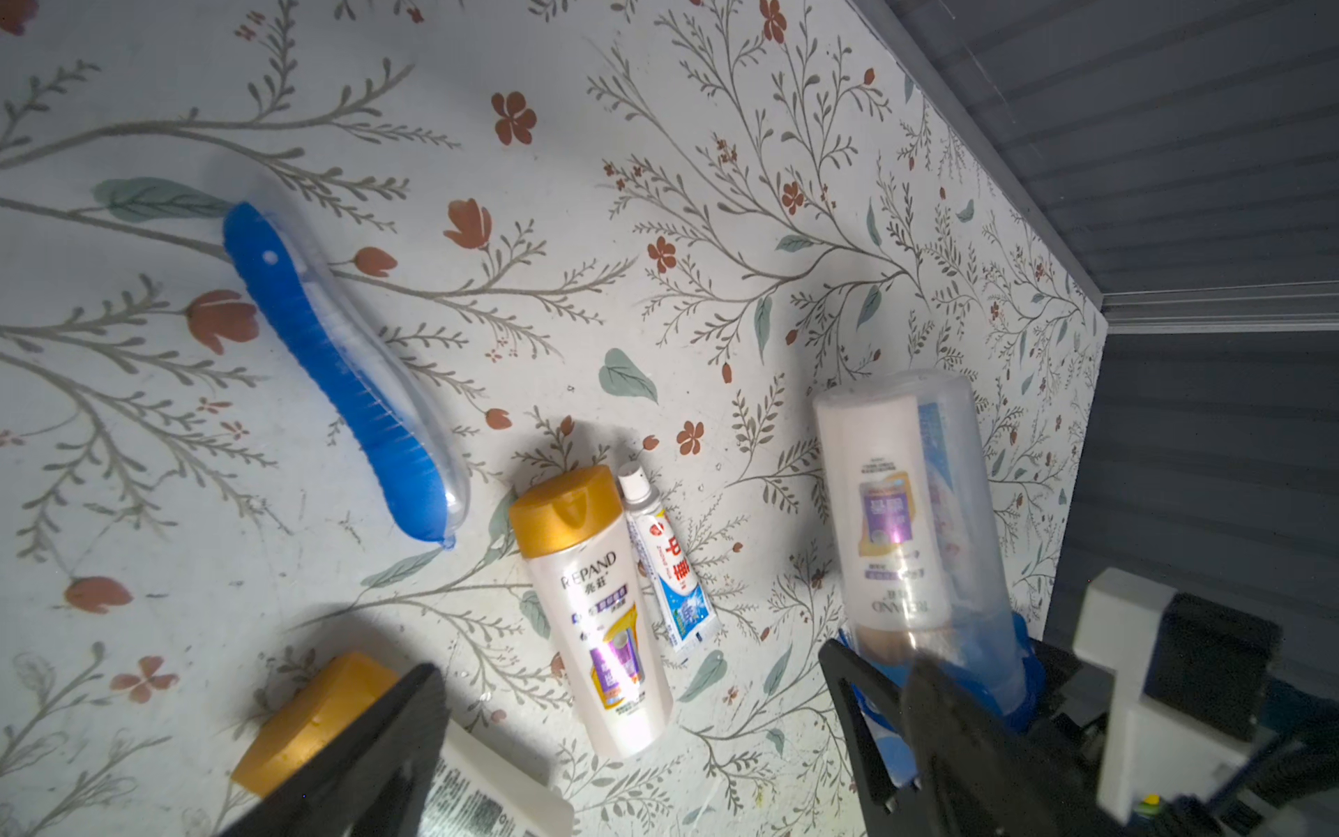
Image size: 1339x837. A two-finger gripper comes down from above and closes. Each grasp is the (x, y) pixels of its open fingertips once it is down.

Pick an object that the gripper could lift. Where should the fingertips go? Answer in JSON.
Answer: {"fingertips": [[531, 651], [644, 568]]}

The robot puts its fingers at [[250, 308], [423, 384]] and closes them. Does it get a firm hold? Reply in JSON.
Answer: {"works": false, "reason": "too_narrow"}

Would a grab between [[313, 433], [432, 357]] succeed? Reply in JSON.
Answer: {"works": true}

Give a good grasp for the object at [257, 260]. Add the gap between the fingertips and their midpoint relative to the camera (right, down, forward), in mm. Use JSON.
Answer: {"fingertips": [[308, 453], [425, 340]], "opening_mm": 47, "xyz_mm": [-95, -7, 149]}

